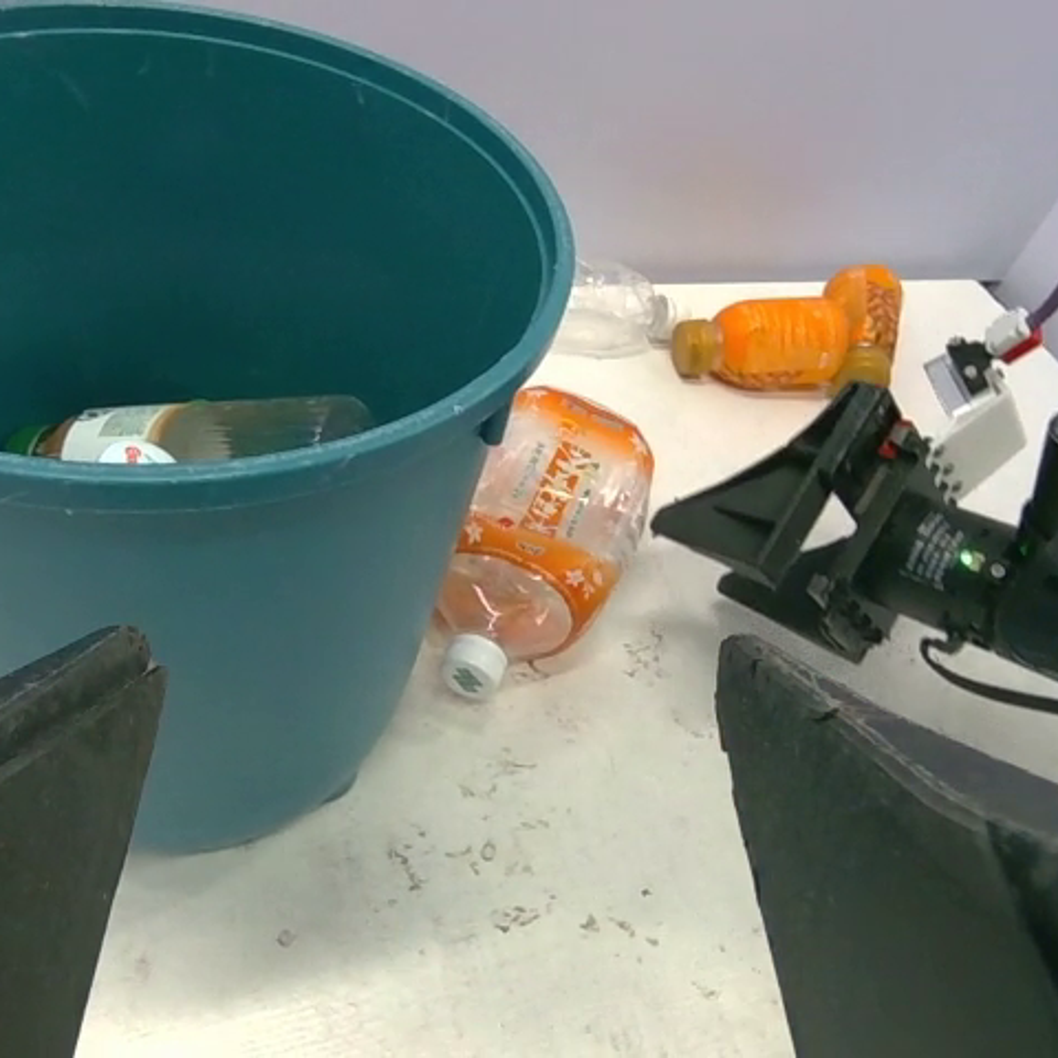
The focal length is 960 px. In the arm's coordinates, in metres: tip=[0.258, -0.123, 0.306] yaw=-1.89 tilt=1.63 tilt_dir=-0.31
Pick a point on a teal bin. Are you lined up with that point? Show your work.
Teal bin: at (12, 214)
Spot straight below the gripper: below the picture
Offset right in the picture ~ -0.157 m
Offset up in the picture ~ 0.248 m
Picture right, in the arm's axes = (cos(yaw), sin(yaw)) = (cos(-1.89), sin(-1.89)) = (-0.314, -0.949)
Picture up, in the arm's axes = (-sin(yaw), cos(yaw)) = (0.949, -0.314)
Move = offset right * picture right + offset up * picture up = -0.157 * (-0.314, -0.949) + 0.248 * (0.949, -0.314) = (0.285, 0.071) m
New position = tip + move = (0.258, -0.123) + (0.285, 0.071) = (0.543, -0.052) m
Distance to move = sqrt(0.285**2 + 0.071**2) = 0.294 m
Lined up (within 0.02 m)? 0.294 >= 0.02, so no
